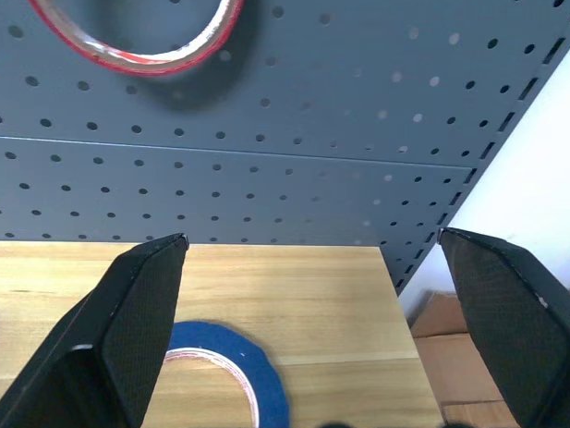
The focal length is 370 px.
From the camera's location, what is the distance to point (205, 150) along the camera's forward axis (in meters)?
0.222

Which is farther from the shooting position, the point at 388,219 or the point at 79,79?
the point at 388,219

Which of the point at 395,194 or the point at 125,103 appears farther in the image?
the point at 395,194

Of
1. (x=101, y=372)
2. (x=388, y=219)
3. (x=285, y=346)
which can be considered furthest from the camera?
(x=388, y=219)

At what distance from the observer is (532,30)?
0.187 m

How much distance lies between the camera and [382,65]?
192 mm

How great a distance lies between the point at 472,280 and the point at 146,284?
0.077 m

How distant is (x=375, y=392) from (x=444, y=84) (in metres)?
0.186

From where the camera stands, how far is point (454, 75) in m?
0.201

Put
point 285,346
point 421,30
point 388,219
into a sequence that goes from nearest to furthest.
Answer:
point 421,30
point 285,346
point 388,219

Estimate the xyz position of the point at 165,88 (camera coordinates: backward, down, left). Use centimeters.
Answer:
(-18.9, -6.6, 6.2)

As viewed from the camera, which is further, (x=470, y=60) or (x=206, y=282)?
(x=206, y=282)

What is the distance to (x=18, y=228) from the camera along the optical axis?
257mm

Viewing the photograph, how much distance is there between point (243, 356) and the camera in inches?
8.50

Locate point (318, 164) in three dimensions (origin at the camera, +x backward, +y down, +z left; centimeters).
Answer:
(-24.0, -3.3, -2.2)

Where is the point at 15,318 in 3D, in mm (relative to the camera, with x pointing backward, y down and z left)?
(-226, 66, 170)

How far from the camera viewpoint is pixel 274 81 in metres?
0.193

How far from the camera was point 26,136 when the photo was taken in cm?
20.3

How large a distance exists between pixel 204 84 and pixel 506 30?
0.158 metres

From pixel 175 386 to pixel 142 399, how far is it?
149mm

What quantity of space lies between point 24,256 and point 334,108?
24.0 cm

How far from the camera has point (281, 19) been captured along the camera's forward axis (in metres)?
0.170

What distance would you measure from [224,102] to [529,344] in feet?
0.573
